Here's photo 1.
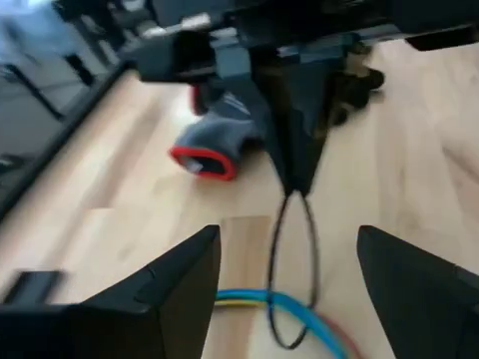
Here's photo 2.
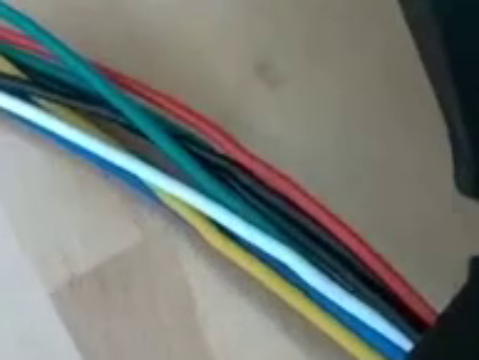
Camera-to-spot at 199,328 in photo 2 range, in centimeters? about 15.1cm
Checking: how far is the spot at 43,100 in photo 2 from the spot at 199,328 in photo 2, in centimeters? about 5.5cm
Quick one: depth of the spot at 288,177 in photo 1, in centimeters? about 19.6cm
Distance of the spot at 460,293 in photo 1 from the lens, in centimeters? about 5.9cm
